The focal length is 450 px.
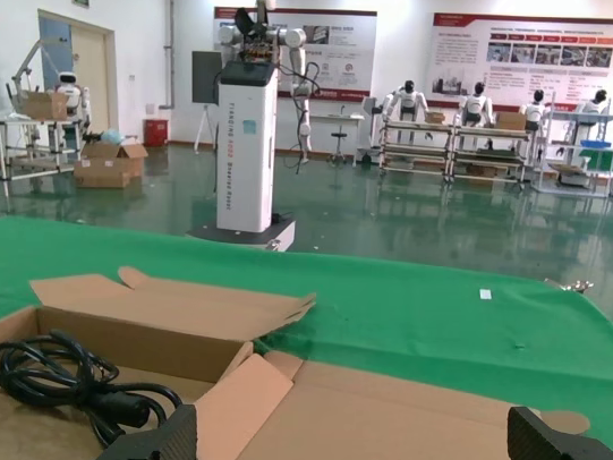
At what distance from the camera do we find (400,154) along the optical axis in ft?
20.579

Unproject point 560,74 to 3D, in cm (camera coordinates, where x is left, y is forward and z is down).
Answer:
(-348.1, 595.1, -213.8)

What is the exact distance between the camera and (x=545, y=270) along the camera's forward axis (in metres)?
3.076

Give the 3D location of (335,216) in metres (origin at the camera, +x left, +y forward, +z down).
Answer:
(-0.274, 4.102, -0.120)

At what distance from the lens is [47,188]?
181.37 inches

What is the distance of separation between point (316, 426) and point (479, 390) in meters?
0.188

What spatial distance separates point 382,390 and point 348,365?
2.31 inches

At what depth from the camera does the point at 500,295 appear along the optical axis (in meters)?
0.690

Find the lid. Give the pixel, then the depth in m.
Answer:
(408,412), 0.406 m

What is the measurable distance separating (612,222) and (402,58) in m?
3.551

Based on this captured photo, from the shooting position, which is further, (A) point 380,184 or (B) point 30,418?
(A) point 380,184

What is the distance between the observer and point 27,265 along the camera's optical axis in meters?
0.726

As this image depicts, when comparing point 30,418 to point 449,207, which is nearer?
point 30,418

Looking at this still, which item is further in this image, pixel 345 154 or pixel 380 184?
pixel 345 154

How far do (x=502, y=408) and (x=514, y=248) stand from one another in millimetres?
3402

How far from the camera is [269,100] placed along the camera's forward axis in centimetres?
251.4

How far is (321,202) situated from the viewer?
181.84 inches

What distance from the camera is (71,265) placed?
2.425 ft
